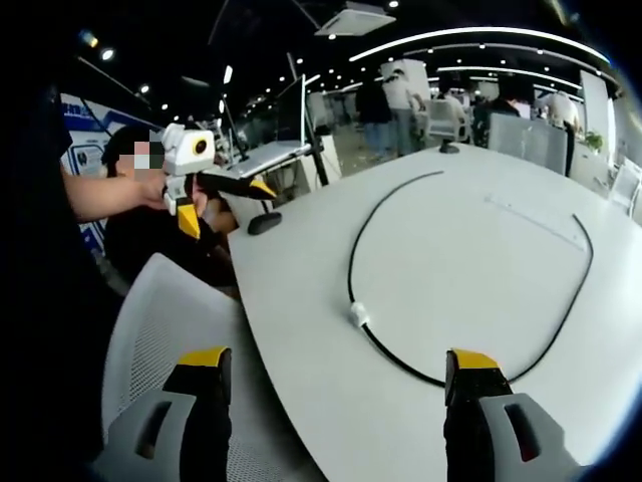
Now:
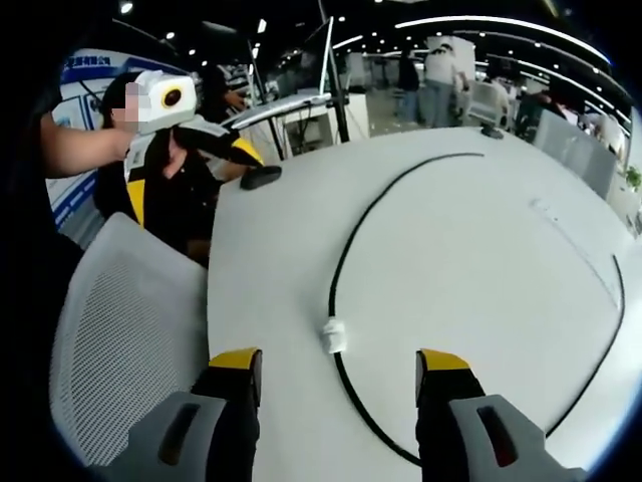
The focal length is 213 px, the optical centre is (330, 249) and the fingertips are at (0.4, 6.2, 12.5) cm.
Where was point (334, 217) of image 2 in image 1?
[334, 242]
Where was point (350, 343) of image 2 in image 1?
[372, 316]
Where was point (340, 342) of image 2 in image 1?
[364, 316]
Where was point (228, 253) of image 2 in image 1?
[256, 282]
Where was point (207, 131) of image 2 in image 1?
[226, 175]
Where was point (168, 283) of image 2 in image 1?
[210, 311]
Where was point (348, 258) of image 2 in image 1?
[354, 265]
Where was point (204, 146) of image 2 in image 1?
[224, 188]
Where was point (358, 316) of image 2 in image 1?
[373, 302]
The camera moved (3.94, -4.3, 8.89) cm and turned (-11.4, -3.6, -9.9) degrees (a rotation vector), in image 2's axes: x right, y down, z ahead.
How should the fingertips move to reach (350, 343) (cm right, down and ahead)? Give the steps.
Match in image 1: (372, 316)
Lens distortion: small
Without the rotation = (372, 316) rotated by (11.4, 3.6, 9.9) degrees = (376, 279)
Disparity in y = 279 - 343 = -64 px
Pixels from centre = 279 - 249 = 30 px
Depth = (focal length * move down - pixels from centre * move ahead) / disparity = (213 * (-4.3) - 30 * 8.89) / (-64) = (-915.9 - 266.7) / (-64) = -1182.6 / (-64) = 18.5 cm
Right of the camera ~ 1.8 cm
Down from the camera ~ 8.8 cm
From the fingertips = (right, down, depth) - fingertips = (1.8, 8.8, 18.5) - (0.4, 6.2, 12.5) = (1.4, 2.6, 6.0) cm
Between the fingers? no
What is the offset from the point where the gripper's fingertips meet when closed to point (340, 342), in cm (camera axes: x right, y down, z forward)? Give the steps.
Match in image 1: (364, 316)
Lens distortion: small
Without the rotation = (364, 316) rotated by (11.4, 3.6, 9.9) degrees = (368, 278)
Disparity in y = 278 - 342 = -64 px
Pixels from centre = 278 - 249 = 29 px
Depth = (focal length * move down - pixels from centre * move ahead) / disparity = (213 * (-4.3) - 29 * 8.89) / (-64) = (-915.9 - 257.81) / (-64) = -1173.71 / (-64) = 18.3 cm
Right of the camera ~ 0.9 cm
Down from the camera ~ 8.6 cm
From the fingertips = (right, down, depth) - fingertips = (0.9, 8.6, 18.3) - (0.4, 6.2, 12.5) = (0.5, 2.4, 5.8) cm
Between the fingers? no
